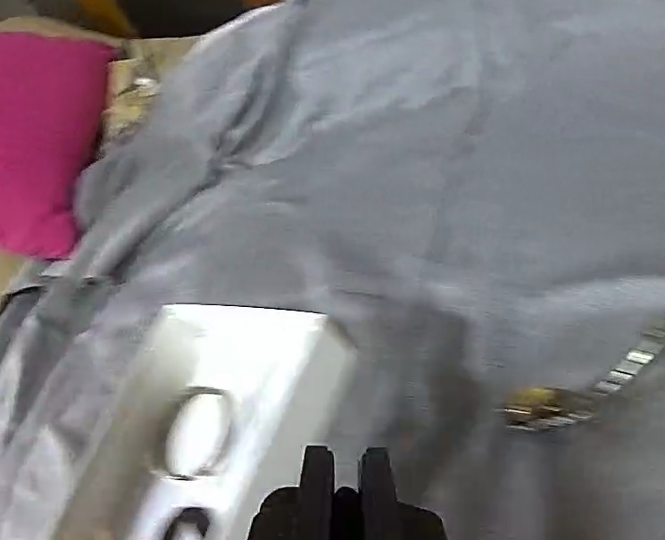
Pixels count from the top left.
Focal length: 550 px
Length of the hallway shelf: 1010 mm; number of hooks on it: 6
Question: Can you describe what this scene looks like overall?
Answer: A grey cloth covers most of the view, with a bright pink cushion at the upper left. A white open box holding a ring-shaped item sits at the lower left, and a shiny metal band with a gold-coloured part lies on the cloth at the right. The dark tips of a gripper show at the bottom edge.

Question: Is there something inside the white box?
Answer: Yes, there is.

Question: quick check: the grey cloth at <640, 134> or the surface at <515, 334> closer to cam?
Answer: surface at <515, 334>

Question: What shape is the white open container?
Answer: It is a long rectangle.

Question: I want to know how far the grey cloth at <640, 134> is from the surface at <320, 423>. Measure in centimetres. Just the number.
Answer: 28.0

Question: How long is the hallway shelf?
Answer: 1010 mm

